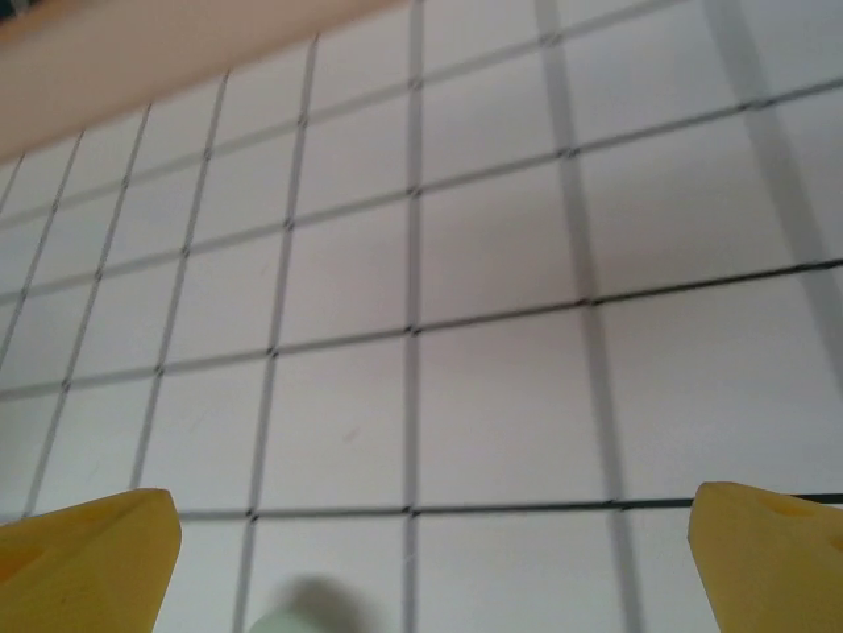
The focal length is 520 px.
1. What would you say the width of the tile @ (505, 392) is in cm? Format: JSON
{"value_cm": 9}
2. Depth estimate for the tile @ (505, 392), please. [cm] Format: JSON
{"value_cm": 27}
